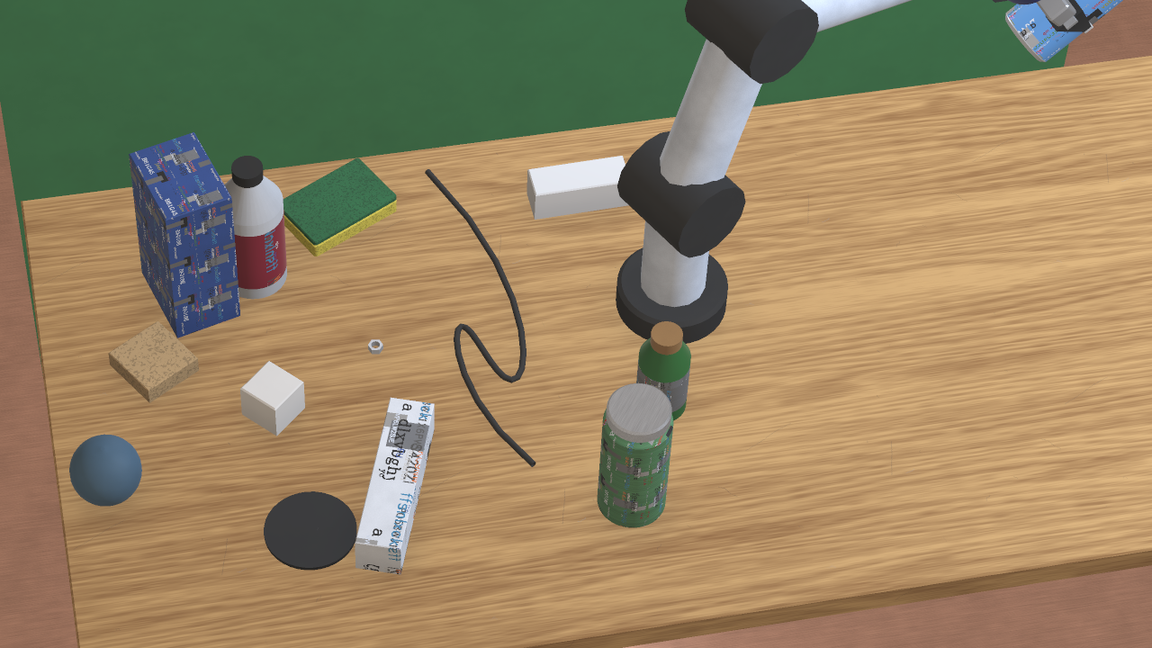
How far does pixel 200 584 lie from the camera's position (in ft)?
9.386

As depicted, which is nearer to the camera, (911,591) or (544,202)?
(911,591)

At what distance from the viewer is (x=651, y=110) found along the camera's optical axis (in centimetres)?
361.0

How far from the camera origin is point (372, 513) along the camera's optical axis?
286.7 centimetres

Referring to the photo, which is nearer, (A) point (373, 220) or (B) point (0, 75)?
(A) point (373, 220)

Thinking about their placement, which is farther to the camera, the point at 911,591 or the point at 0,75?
the point at 0,75

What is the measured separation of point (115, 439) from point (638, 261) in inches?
21.67

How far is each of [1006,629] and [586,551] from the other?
3.849ft

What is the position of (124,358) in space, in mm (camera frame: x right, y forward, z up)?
(-433, 2996, -33)

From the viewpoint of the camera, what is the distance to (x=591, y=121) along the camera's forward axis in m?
3.605

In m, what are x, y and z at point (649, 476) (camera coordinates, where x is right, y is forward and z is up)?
(0.067, 2.852, -0.139)

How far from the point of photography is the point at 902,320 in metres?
3.088

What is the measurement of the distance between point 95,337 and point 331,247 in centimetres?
25.3

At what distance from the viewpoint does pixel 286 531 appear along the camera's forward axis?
9.503 ft

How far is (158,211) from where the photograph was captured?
291.6 cm

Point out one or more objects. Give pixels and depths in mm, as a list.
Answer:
- ball (105,470): 2864 mm

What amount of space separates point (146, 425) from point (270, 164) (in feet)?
2.105

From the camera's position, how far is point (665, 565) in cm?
289.3
